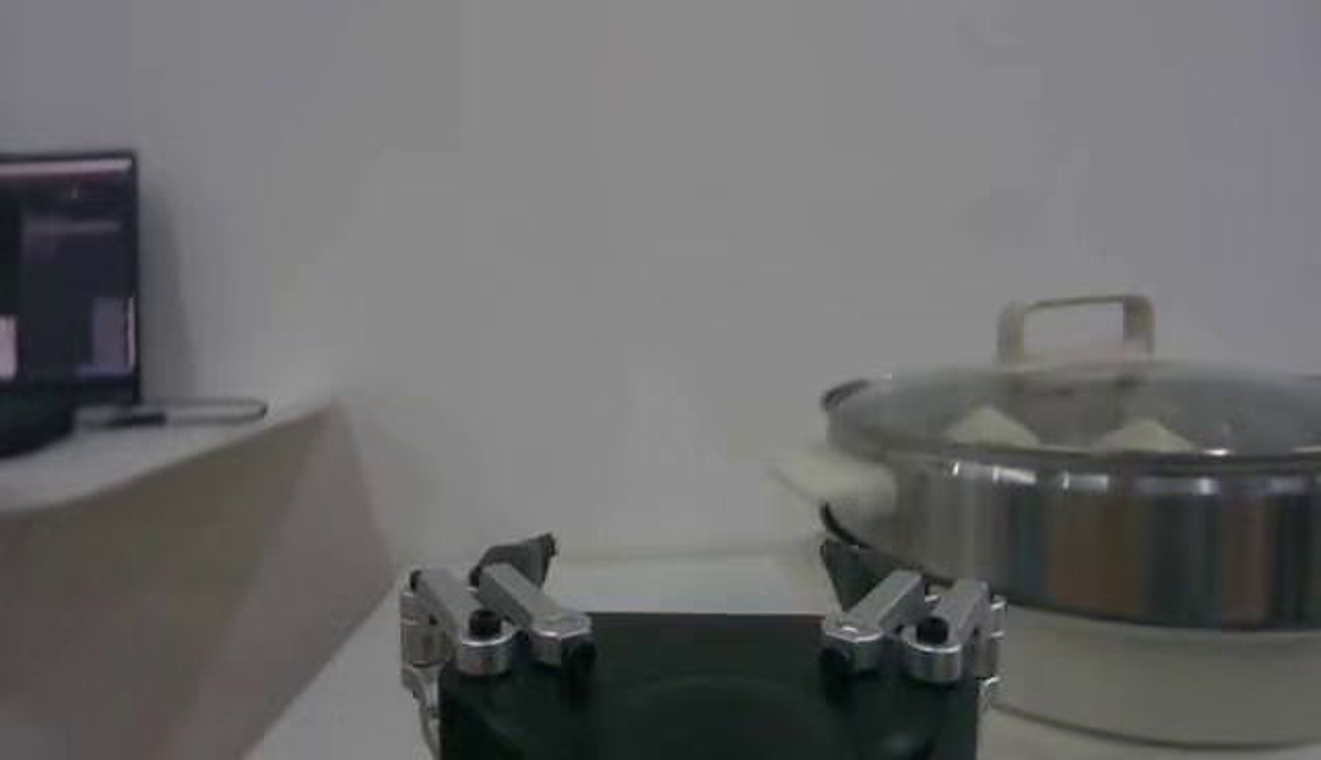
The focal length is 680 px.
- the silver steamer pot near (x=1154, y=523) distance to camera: 26.5 cm
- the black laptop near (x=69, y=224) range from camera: 68.1 cm
